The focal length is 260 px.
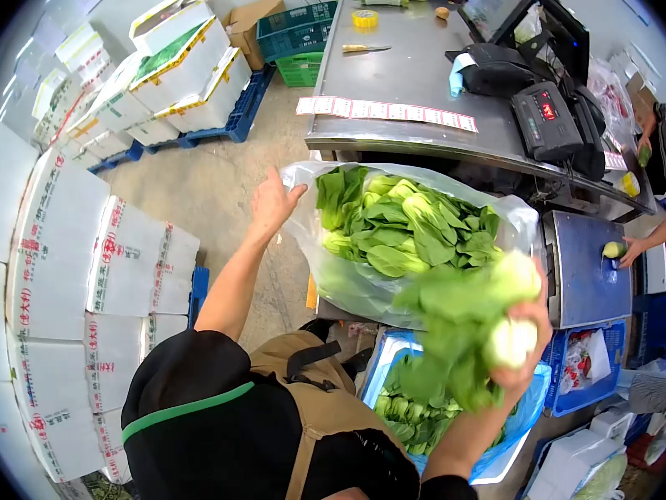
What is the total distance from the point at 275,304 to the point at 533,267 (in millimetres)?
1340

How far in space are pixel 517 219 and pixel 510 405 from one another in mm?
257

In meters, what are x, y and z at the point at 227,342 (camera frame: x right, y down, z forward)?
(-0.132, 0.115, 0.286)

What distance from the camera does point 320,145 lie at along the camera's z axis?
0.65 m

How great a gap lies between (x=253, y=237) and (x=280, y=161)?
1.35 m

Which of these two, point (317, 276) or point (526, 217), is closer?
point (526, 217)

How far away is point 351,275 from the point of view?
49.9 centimetres

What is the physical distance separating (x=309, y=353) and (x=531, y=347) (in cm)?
40.2

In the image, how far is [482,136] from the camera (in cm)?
58.2

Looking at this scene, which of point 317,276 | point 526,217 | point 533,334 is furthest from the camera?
point 317,276

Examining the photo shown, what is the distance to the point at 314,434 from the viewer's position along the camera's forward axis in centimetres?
17.3

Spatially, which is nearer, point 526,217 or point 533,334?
point 533,334

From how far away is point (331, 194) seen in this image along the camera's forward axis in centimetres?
53.6

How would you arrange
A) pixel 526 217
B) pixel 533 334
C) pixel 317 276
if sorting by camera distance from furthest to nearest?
pixel 317 276, pixel 526 217, pixel 533 334

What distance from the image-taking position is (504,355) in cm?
18.3

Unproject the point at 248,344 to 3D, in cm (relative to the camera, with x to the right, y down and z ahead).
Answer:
(-50.8, 56.0, 139.7)

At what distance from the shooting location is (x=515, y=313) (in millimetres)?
192

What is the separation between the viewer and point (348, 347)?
126.6 cm

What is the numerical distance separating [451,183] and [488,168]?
2.601ft

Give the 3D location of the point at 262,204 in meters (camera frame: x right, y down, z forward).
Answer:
(-0.115, -0.075, 0.405)

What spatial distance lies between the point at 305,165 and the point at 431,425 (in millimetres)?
844

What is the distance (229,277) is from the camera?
366 millimetres
